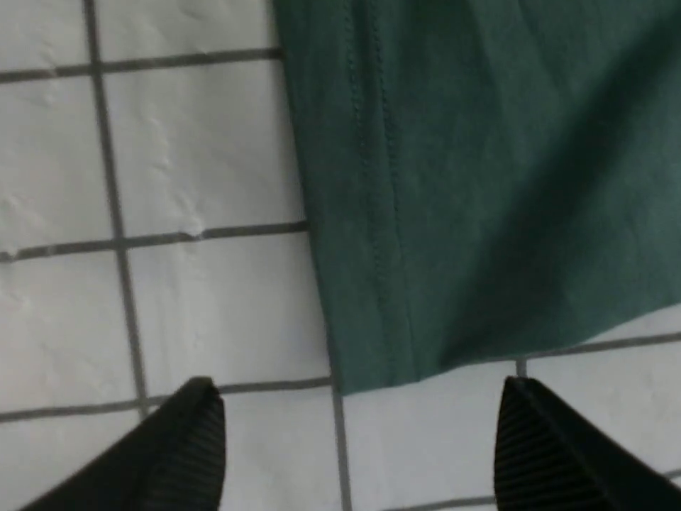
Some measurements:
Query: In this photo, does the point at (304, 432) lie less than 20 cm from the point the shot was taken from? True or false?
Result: true
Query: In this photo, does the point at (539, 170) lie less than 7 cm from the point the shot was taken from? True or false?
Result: false
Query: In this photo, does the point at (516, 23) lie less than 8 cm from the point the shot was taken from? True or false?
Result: false
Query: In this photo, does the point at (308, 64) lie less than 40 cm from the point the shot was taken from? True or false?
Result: true
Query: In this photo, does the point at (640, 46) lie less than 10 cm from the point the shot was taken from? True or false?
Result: false
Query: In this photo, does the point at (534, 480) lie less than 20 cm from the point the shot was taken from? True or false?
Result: true
